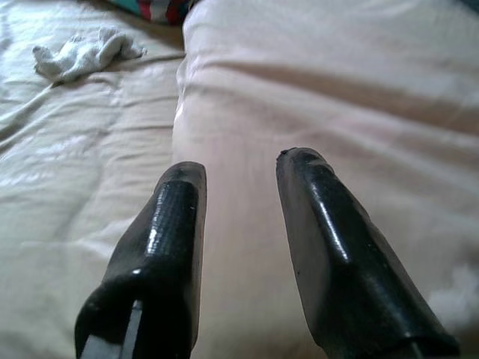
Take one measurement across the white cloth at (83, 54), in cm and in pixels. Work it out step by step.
Actual span ≈ 17.2 cm
Opposite edges: (35, 68), (133, 41)
Span in pixels = √((133 - 35)² + (68 - 41)²) = 102 px
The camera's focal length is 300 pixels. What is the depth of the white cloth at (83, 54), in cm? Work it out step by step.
Depth = focal length · actual span / span in pixels = 300 · 17.2 / 102 = 50.6 cm
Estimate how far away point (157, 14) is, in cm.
60.7
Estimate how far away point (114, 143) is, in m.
0.401
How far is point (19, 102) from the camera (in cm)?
47.6
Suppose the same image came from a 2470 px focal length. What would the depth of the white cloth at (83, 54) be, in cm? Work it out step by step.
Depth = focal length · actual span / span in pixels = 2470 · 17.2 / 102 = 416.5 cm
